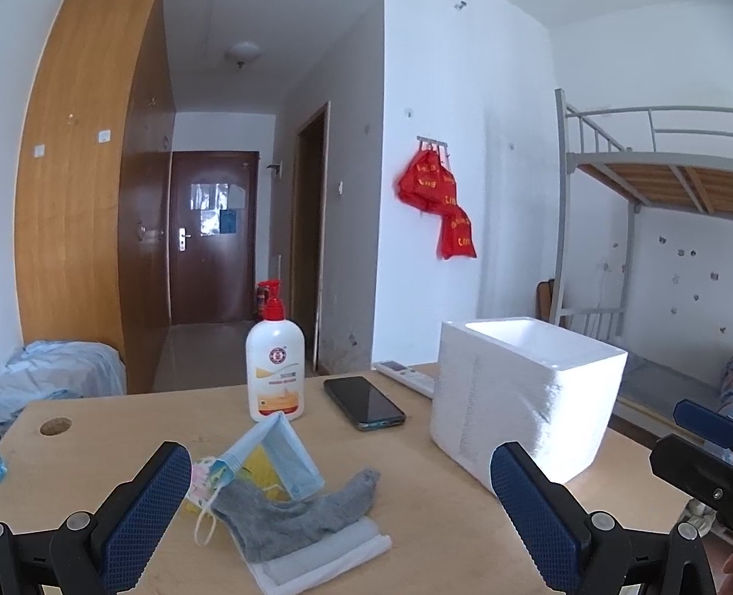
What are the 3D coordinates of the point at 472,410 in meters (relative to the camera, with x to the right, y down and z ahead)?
(0.120, 0.123, 0.370)

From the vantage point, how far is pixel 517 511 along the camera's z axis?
0.265 ft

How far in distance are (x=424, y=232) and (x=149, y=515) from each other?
191.3 cm

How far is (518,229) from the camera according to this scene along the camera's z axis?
7.354 feet

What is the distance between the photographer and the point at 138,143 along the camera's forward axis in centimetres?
159.4

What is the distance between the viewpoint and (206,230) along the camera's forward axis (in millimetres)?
3737

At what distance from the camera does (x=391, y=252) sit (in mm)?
1830

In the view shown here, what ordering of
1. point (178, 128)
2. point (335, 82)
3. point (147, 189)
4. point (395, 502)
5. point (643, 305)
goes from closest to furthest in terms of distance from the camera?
point (395, 502) → point (643, 305) → point (147, 189) → point (335, 82) → point (178, 128)

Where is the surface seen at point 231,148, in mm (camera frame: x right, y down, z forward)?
(-1534, -1801, 3706)

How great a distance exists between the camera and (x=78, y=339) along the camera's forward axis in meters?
1.27

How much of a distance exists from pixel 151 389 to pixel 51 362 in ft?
3.42

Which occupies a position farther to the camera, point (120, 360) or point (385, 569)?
point (120, 360)

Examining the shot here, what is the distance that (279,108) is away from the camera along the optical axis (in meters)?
3.63

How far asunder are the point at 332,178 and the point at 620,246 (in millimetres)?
2043

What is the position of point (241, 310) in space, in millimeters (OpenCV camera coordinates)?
(-1492, 140, 4064)

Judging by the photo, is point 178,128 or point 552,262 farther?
point 178,128

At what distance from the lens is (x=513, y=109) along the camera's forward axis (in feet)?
6.81

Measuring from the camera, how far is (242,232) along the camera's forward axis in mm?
3939

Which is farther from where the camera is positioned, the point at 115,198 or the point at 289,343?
the point at 115,198

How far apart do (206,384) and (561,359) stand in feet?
7.73

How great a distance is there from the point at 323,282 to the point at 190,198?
2.26 m

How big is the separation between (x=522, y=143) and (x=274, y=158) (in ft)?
9.06

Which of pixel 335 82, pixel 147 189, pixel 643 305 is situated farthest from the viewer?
pixel 335 82
